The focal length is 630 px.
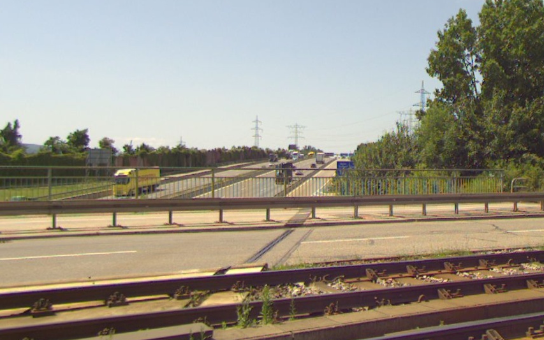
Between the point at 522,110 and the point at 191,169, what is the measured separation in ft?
60.4

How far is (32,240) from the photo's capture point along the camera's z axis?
14216mm

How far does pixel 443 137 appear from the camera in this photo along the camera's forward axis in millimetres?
29736

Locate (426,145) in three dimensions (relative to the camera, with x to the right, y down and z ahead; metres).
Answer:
(7.50, -1.16, 29.54)

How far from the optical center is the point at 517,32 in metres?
30.4

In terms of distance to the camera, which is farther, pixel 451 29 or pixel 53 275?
pixel 451 29

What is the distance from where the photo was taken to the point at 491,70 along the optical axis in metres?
31.5

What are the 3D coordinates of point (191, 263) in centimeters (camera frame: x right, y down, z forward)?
(-122, 141, 1013)

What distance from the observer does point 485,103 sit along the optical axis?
3131 centimetres

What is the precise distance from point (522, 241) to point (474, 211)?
804 centimetres

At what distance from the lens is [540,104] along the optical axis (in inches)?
1183

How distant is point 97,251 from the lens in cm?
1192

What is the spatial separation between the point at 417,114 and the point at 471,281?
90.0 feet

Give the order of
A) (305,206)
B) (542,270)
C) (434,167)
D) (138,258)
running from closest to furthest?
1. (542,270)
2. (138,258)
3. (305,206)
4. (434,167)

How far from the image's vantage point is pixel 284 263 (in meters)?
10.1

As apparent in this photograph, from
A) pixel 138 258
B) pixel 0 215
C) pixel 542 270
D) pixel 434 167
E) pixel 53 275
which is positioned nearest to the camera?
pixel 542 270

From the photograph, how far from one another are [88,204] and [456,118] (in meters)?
20.2

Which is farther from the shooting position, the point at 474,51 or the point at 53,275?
the point at 474,51

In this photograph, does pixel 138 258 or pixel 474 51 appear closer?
pixel 138 258

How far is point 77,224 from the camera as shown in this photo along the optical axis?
1641 cm

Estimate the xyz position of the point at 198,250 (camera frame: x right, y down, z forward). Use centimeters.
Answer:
(-131, 142, 1186)

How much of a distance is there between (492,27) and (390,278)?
89.9ft

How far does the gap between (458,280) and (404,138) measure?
23.9 metres
